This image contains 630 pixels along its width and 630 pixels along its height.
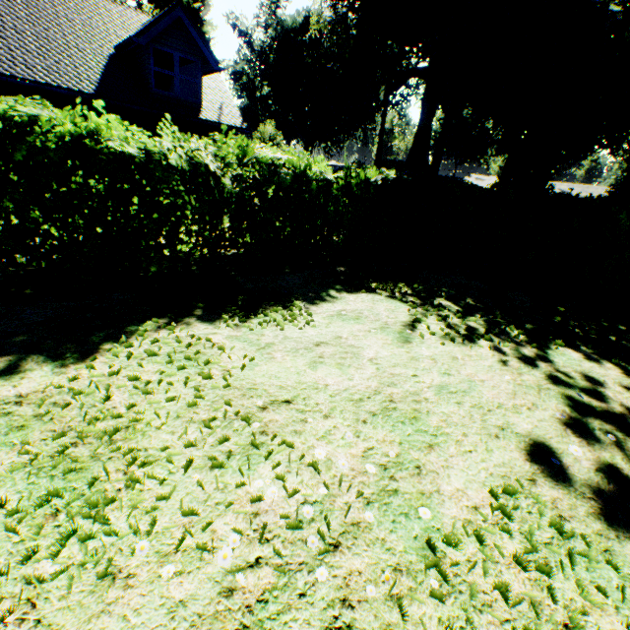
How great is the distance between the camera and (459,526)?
2.17 metres

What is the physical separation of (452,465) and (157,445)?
2391 millimetres

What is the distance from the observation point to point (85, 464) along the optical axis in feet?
7.57

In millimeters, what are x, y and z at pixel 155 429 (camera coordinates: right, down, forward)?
(-1323, 949, 2605)

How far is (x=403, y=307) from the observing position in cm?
576

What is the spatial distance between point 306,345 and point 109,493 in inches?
96.1

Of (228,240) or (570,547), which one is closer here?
(570,547)

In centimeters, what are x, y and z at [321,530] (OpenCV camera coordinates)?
(4, 138, 202)

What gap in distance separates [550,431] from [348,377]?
6.67 feet

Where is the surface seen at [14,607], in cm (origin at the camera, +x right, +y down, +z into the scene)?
(-150, 146, 157)

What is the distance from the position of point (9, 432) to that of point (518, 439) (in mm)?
4319

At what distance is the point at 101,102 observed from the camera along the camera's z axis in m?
3.94

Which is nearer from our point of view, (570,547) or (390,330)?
(570,547)

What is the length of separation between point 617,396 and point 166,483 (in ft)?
16.5

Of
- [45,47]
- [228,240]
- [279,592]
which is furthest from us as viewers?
[45,47]

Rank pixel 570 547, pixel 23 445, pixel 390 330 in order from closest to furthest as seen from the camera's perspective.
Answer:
1. pixel 570 547
2. pixel 23 445
3. pixel 390 330

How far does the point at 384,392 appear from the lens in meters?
3.33

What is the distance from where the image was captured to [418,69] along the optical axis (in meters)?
35.2

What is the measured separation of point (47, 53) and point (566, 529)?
17232 millimetres

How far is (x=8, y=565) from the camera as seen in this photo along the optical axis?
1.69m

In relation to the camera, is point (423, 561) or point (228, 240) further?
point (228, 240)

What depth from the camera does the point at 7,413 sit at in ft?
8.43

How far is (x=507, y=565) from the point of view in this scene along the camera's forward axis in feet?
6.52
